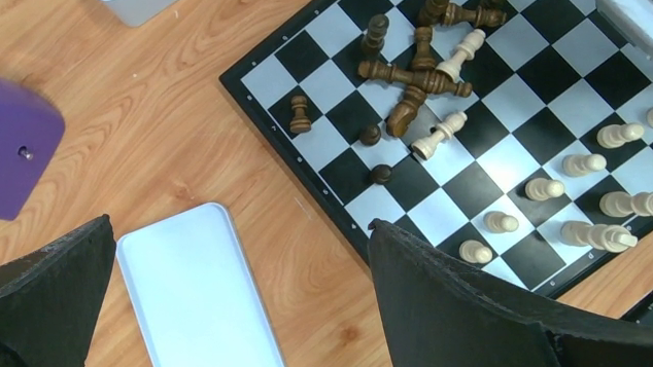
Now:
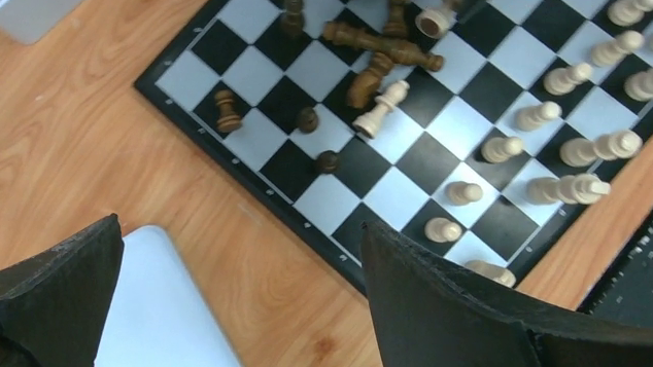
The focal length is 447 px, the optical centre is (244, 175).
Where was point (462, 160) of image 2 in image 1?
[505, 193]
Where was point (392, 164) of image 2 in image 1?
[440, 186]
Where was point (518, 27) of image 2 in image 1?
[582, 79]
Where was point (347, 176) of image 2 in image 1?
[397, 189]
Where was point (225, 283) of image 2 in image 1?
[271, 264]
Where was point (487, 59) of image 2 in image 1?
[547, 105]
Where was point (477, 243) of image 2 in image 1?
[505, 269]
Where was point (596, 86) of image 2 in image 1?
[647, 146]
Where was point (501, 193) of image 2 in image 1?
[535, 229]
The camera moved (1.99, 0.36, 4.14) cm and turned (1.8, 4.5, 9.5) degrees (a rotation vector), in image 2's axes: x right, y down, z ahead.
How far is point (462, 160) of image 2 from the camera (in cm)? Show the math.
In image 1: (505, 193)
Lens distortion: small
Corrected for the turn = (505, 193) rotated by (-1.8, -4.5, -9.5) degrees = (461, 167)
Shift in y = 167 - 160 = 7 px, too small to triangulate
Estimated depth ≈ 29.1 cm
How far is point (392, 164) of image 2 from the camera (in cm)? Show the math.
In image 1: (440, 186)
Lens distortion: small
Corrected for the turn = (440, 186) rotated by (-1.8, -4.5, -9.5) degrees = (400, 171)
Shift in x = 400 - 392 = 8 px, too small to triangulate
Estimated depth ≈ 29.5 cm
